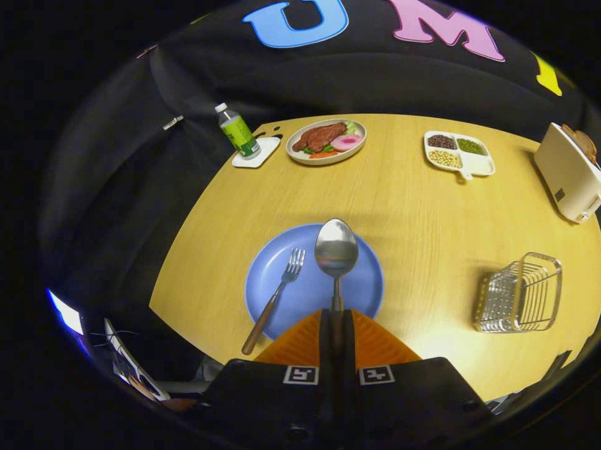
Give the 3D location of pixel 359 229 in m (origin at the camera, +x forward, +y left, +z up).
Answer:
(0.323, -0.094, -0.008)

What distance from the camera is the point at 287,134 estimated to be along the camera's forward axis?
2.015 feet

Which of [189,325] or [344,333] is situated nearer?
[344,333]

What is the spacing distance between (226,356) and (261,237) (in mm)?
264

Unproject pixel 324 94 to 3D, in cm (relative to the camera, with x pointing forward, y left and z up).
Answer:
(56.5, -5.4, 51.7)

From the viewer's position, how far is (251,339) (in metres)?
0.23

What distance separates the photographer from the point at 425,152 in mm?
378

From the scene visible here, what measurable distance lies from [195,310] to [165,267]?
0.20 m

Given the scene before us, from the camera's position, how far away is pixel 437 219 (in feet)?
0.92

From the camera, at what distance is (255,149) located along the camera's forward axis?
0.55 meters

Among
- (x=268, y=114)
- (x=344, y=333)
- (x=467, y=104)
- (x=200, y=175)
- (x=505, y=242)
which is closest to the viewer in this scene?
(x=344, y=333)

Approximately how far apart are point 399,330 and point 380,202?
243 mm

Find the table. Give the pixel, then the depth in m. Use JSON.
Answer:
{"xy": [422, 206], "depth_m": 0.304}

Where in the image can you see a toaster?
(572, 172)

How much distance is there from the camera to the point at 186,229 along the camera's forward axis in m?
0.50

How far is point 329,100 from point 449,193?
1.809ft

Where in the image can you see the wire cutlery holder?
(521, 292)

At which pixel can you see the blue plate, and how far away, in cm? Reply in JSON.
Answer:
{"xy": [365, 284], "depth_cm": 25.5}

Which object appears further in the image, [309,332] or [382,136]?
[382,136]

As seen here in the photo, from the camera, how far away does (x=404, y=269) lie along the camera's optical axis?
0.26 metres

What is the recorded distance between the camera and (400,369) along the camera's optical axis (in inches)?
2.08

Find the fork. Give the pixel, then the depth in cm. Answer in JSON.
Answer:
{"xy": [274, 299], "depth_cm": 27.5}

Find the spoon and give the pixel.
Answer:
(336,251)
